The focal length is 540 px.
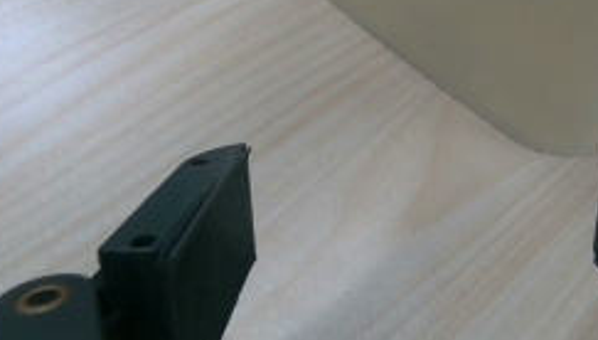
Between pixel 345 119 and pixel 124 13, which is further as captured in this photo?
pixel 124 13

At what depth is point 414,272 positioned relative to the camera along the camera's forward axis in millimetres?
152

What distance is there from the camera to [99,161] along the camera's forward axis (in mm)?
178

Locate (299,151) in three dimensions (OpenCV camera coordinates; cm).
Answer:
(0.1, -0.6, 17.7)

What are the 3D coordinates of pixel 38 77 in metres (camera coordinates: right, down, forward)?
(-0.088, -0.032, 0.198)

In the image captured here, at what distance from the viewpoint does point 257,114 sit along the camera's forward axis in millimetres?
186

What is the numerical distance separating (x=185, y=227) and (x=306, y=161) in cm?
9.9

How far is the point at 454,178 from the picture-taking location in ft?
0.552

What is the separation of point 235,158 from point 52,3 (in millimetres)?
162

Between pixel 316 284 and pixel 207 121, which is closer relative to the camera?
pixel 316 284

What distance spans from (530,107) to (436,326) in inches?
2.92

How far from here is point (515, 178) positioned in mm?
167

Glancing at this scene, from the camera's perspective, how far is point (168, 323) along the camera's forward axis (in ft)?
0.238

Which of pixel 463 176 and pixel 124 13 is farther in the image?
pixel 124 13

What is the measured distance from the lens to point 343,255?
156mm

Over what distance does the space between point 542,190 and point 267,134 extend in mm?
92

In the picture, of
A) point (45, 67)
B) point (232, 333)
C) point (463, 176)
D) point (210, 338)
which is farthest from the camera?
point (45, 67)

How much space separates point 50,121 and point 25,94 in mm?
16

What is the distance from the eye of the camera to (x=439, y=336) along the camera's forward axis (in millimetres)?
142

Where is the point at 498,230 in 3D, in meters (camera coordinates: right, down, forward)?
(0.061, 0.019, 0.157)

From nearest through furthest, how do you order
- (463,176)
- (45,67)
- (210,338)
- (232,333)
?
(210,338) < (232,333) < (463,176) < (45,67)

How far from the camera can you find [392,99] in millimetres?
187

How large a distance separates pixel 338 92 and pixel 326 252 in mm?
62
